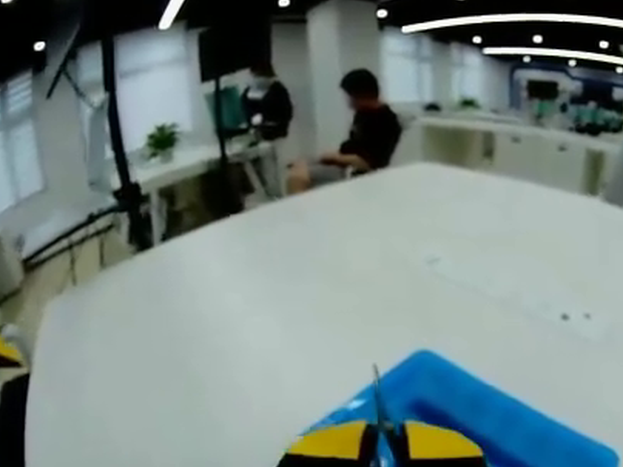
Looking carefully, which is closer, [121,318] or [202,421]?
[202,421]

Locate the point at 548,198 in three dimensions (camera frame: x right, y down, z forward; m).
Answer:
(0.556, -0.098, 0.628)

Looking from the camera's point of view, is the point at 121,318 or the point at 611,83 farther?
the point at 611,83

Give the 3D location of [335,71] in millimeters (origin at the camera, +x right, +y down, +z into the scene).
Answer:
(189, -1833, 3377)

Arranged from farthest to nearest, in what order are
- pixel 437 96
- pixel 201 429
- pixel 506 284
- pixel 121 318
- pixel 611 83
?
pixel 437 96
pixel 611 83
pixel 121 318
pixel 506 284
pixel 201 429

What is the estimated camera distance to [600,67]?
299.9cm

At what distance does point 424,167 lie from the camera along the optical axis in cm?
97.6

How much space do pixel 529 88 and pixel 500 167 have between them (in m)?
2.529

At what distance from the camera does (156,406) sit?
0.874 ft

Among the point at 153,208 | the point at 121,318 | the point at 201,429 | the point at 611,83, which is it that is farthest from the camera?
the point at 611,83

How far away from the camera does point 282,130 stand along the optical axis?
230.6 centimetres

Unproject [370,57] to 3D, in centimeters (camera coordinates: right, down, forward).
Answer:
(60.0, -210.9, 345.1)

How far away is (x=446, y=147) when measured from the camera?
10.157ft

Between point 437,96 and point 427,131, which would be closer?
point 427,131

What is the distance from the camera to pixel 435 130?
298.2 centimetres

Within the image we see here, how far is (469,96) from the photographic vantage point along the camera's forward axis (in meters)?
4.935

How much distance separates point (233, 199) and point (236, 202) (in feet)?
0.192

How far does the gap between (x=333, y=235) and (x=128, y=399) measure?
1.369 feet

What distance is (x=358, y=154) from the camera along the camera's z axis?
1.919 meters

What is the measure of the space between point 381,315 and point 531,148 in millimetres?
2261

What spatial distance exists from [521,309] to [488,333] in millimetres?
65

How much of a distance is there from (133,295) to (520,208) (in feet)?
2.489

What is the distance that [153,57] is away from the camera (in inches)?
129.90
